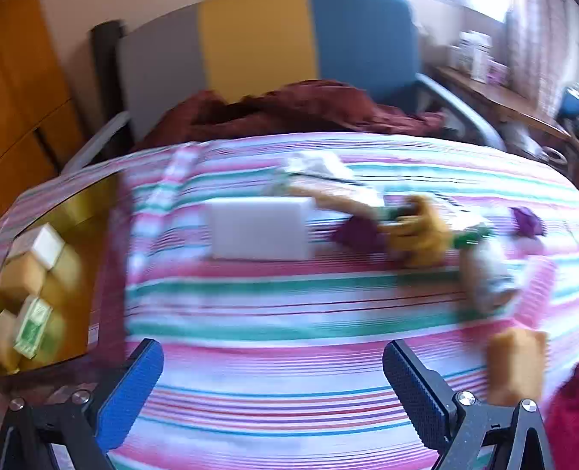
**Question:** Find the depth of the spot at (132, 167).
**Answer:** approx. 42.5 cm

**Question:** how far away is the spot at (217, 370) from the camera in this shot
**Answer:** approx. 18.1 cm

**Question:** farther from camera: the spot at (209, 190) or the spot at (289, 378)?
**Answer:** the spot at (209, 190)

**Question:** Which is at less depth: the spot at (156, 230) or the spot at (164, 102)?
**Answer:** the spot at (156, 230)

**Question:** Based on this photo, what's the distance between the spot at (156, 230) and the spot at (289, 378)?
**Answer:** approx. 24.4 cm

